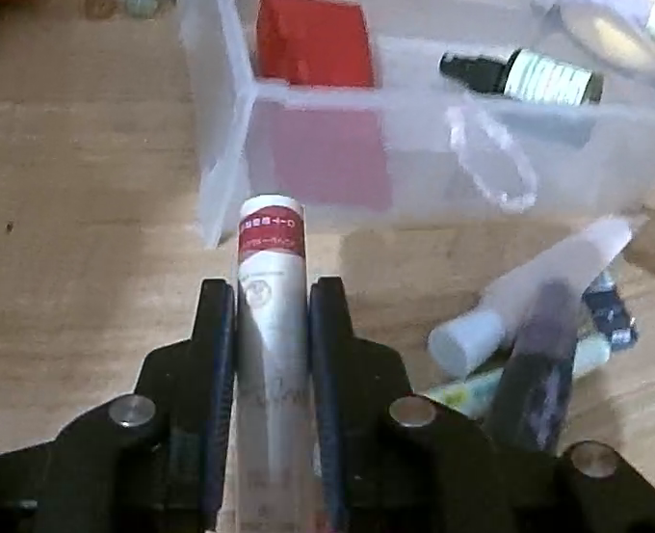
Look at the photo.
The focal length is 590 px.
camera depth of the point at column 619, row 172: 28 cm.
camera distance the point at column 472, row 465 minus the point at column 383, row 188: -16 cm.
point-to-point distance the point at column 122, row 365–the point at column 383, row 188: 12 cm.
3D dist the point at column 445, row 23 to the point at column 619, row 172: 16 cm.
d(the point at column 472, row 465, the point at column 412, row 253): 19 cm.
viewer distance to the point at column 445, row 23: 36 cm.
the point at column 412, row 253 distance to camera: 26 cm.
